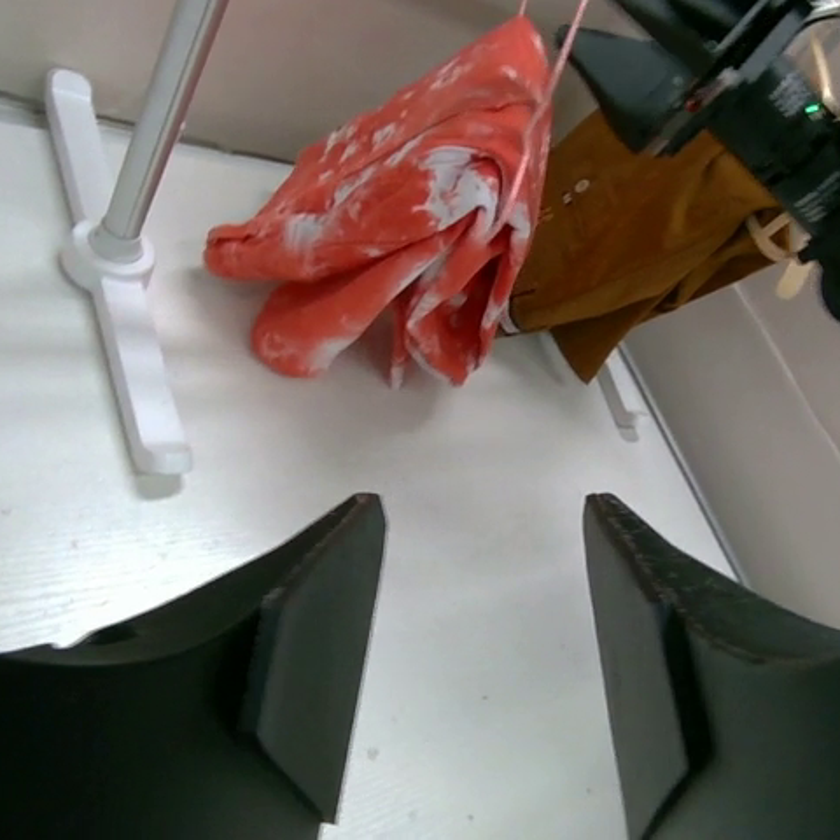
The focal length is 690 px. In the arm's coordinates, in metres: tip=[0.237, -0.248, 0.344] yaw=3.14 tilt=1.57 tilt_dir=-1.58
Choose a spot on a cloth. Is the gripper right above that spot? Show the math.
Cloth: at (380, 219)
Spot straight below the gripper: (161, 787)
Error right in the picture ≈ 0.014 m
Error up in the picture ≈ 0.327 m
Picture right, in the arm's axes = (cos(yaw), sin(yaw)) = (cos(3.14), sin(3.14)) = (-1.000, 0.002)
Picture up, in the arm's axes = (-sin(yaw), cos(yaw)) = (-0.002, -1.000)
Move = error right × picture right + error up × picture up = 0.014 × (-1.000, 0.002) + 0.327 × (-0.002, -1.000) = (-0.015, -0.327) m
Target = tip + move = (0.237, -0.248) + (-0.015, -0.327) = (0.222, -0.575) m
Length of the move = √((-0.015)² + (-0.327)²) = 0.327 m
Lined up (within 0.02 m)? 0.327 ≥ 0.02, so no
